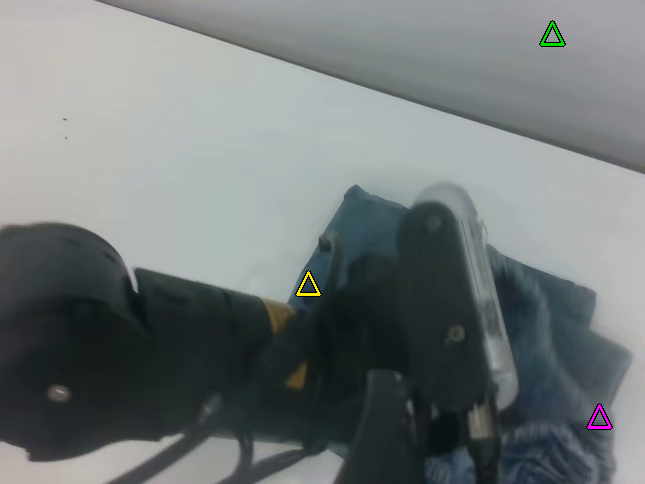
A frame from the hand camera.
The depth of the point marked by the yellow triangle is 0.53 meters.
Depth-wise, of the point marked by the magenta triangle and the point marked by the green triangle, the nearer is the point marked by the magenta triangle.
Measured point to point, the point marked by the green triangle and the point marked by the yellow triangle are 0.29 meters apart.
